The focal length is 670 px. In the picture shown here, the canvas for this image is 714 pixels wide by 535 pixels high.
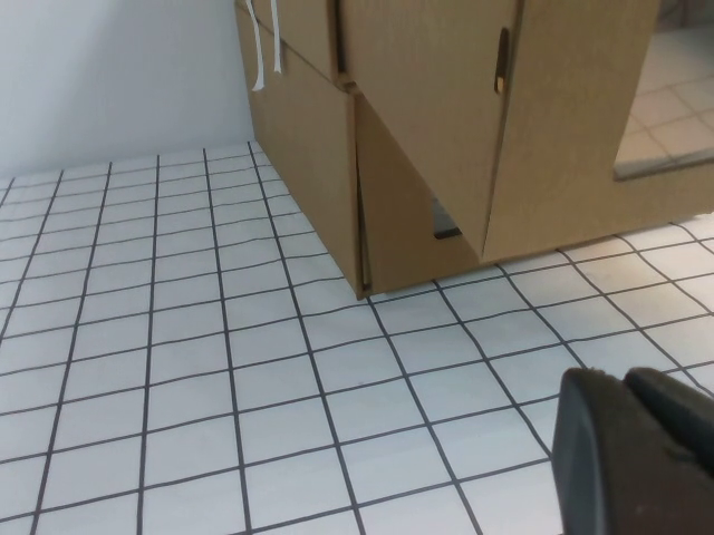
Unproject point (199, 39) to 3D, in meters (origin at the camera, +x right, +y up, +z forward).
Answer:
(-0.149, 0.234, 0.672)

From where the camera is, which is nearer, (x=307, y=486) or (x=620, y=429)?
(x=620, y=429)

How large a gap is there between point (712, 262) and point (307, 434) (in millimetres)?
307

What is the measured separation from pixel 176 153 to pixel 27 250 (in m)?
0.215

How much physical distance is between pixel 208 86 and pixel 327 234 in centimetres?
28.8

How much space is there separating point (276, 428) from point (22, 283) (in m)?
0.262

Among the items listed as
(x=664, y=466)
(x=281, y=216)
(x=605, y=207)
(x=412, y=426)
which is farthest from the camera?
(x=281, y=216)

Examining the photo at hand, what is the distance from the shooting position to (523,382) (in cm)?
37.6

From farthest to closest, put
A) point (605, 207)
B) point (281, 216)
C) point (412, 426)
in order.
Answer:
point (281, 216)
point (412, 426)
point (605, 207)

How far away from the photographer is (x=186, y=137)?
720 millimetres

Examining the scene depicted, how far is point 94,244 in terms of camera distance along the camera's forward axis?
551 mm

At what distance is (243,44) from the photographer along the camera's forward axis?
2.175 ft

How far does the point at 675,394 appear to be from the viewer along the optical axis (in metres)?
0.102

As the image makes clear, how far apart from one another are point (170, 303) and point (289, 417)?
150mm

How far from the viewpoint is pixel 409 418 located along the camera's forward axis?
0.357m

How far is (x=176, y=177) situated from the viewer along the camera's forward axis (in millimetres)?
661

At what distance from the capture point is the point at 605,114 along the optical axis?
22.7 centimetres

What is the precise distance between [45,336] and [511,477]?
1.004 feet

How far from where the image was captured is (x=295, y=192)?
1.917 ft

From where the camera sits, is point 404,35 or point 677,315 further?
point 677,315

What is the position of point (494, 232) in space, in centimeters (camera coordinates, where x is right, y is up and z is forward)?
(5.2, 1.6, 24.2)

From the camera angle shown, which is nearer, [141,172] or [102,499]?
[102,499]

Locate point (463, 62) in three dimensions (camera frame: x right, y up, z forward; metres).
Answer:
(0.039, 0.073, 0.232)
